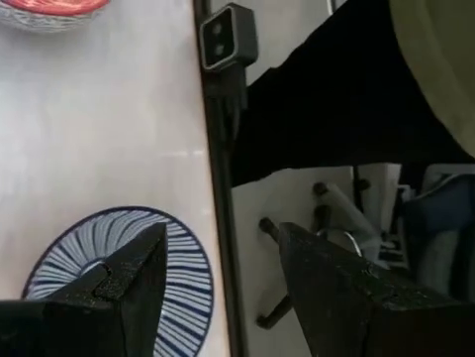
> Tell me the sideways distance I'd have to cover to line up with the blue-grey radial bowl at pixel (186,288). Answer in centimetres. Count right as positive.
-1.6
> Across and up/down, how far is the orange patterned bowl at pixel (35,15) from where the TCP is pointing? Answer in centimetres. Use signs: + is right and down.
(-10.2, -8.3)
> Looking at this photo, what's the depth of the orange patterned bowl at pixel (35,15)? Answer in centimetres.
18.2
> Robot self-check: advance 4.5 centimeters in gripper direction; still short of the blue-grey radial bowl at pixel (186,288)? Answer yes or no.
Yes.
